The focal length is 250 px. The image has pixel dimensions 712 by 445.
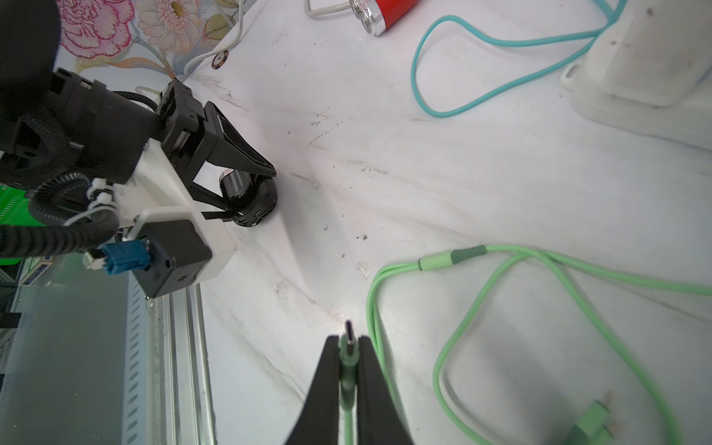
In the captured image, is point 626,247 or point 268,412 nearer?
point 626,247

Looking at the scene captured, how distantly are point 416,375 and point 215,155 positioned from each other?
0.200m

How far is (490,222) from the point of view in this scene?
16.4 cm

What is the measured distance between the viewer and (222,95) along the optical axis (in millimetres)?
402

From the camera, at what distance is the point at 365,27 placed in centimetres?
27.2

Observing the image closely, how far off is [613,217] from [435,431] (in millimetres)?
150

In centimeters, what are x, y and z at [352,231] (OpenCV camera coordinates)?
(0.4, 1.5, 21.1)

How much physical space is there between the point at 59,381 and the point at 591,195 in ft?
2.116

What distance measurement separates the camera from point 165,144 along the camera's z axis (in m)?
0.167

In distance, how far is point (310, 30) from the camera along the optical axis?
0.341 m

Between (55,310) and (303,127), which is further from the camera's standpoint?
(55,310)

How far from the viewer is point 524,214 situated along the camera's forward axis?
157 millimetres

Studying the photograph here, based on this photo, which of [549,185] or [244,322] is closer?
[549,185]

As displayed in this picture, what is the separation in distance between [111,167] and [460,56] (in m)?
0.271

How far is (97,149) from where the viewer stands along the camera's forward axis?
14.8 centimetres

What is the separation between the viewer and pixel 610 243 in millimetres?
134

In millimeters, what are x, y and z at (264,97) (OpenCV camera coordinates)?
(-114, -148, 342)

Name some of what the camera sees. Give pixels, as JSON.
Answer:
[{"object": "light green charging cable", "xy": [454, 255]}, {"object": "teal cable", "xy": [415, 76]}]
